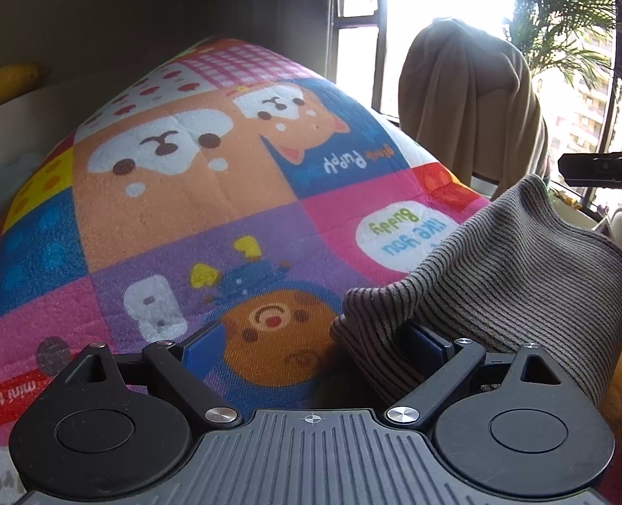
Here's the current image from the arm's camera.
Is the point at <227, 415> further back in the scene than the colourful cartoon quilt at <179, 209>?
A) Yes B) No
B) No
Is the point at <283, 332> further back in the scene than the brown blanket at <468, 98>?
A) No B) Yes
A) No
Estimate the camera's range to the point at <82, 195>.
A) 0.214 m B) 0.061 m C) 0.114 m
A) 0.214 m
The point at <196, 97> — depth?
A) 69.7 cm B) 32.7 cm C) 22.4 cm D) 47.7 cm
B) 32.7 cm
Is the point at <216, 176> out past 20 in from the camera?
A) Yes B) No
B) No
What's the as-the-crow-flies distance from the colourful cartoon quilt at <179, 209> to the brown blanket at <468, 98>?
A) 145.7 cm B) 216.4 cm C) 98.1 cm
C) 98.1 cm
